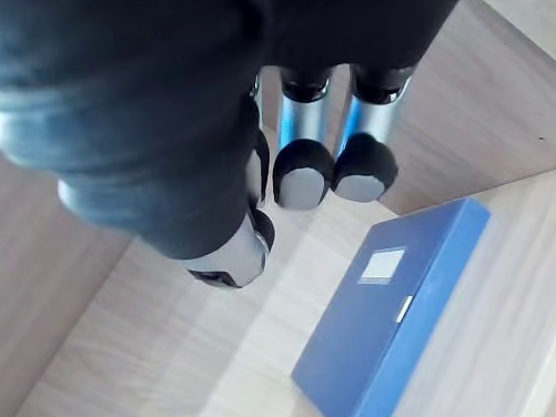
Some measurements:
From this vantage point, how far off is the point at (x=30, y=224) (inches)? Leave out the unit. 8.9
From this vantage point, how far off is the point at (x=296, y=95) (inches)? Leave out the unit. 4.8
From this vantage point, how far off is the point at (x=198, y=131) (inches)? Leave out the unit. 2.4
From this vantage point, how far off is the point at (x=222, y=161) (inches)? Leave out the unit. 2.7
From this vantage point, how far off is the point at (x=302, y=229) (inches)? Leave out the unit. 21.3
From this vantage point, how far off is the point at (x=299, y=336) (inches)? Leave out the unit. 20.2
